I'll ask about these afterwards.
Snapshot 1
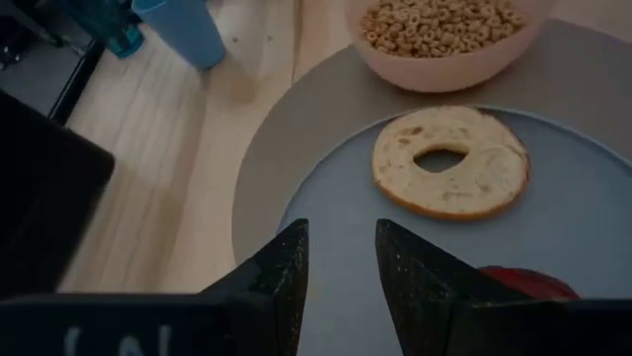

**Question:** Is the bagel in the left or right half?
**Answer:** right

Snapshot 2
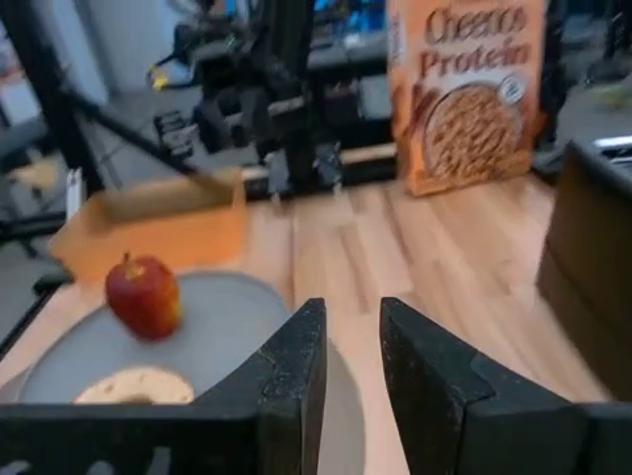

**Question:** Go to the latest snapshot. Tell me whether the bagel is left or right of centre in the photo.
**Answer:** left

